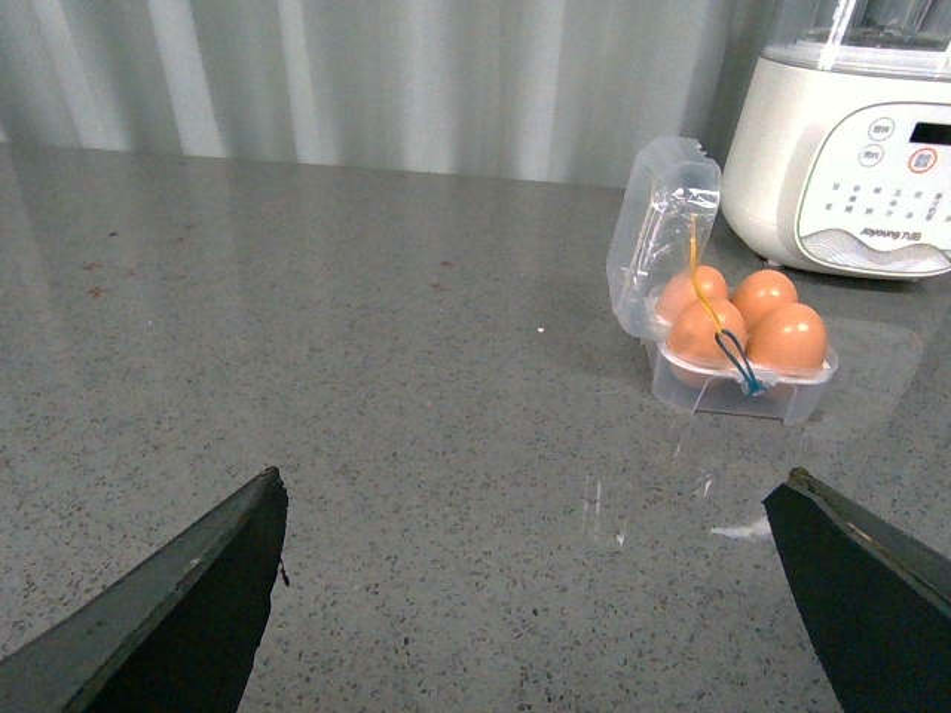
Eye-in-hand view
Before grasping the egg located at (764, 290), should you move the gripper right?
1: No
2: Yes
2
Robot, how far forward along the tool axis is the egg located at (764, 290) from your fingertips?
1: 257 millimeters
2: 85 millimeters
3: 49 millimeters
4: 148 millimeters
1
